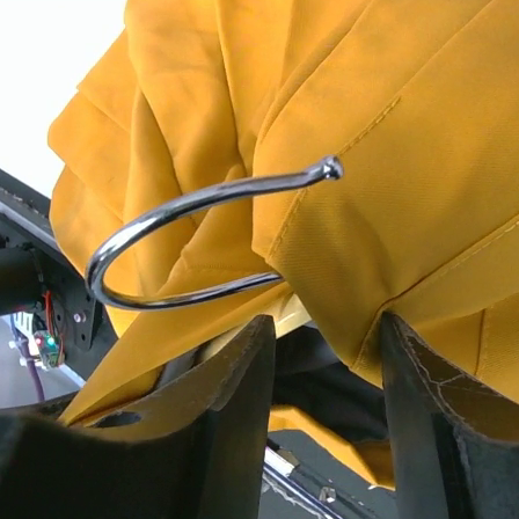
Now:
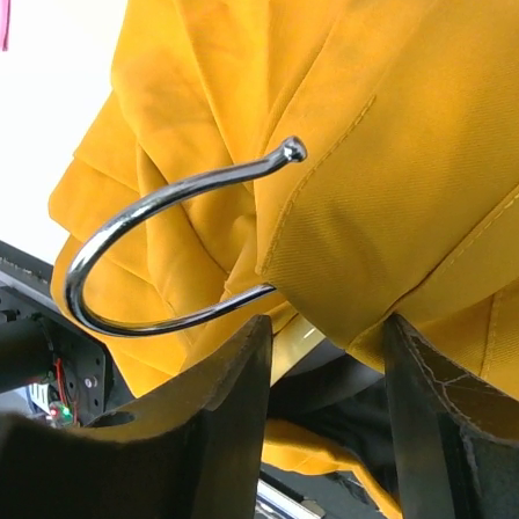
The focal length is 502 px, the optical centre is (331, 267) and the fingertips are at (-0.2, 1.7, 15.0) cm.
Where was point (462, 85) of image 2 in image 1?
[486, 107]
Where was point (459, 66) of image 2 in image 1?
[485, 88]
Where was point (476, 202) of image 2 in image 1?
[480, 220]
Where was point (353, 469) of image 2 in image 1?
[324, 431]
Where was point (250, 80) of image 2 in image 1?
[268, 46]
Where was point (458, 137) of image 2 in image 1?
[473, 156]
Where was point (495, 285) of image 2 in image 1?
[488, 297]
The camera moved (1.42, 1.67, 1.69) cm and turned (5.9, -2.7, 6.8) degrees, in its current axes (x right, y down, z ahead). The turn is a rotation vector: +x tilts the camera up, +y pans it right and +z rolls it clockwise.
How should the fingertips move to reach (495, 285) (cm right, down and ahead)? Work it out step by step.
Same point in image 1: (488, 297)
Lens distortion: small
Corrected for the turn = (488, 297) rotated by (-5.9, 2.7, -6.8) degrees = (522, 329)
Parallax in y = 329 − 285 = 44 px
Pixels from centre = 329 − 267 = 62 px
Depth = (focal length × move down − pixels from centre × move ahead) ÷ parallax = (502 × 1.67 − 62 × 1.69) ÷ 44 = (838.34 − 104.78) ÷ 44 = 733.56 ÷ 44 = 16.7 cm
Right of the camera = (x − centre x) × depth ÷ focal length = (495 − 331) × 16.7 ÷ 502 = 5.5 cm
Down from the camera = (y − centre y) × depth ÷ focal length = (285 − 267) × 16.7 ÷ 502 = 0.6 cm
Offset = (right, down, depth) − fingertips = (5.5, 0.6, 16.7) − (-0.2, 1.7, 15.0) = (5.7, -1.1, 1.7) cm
Is that point where the fingertips would close? no
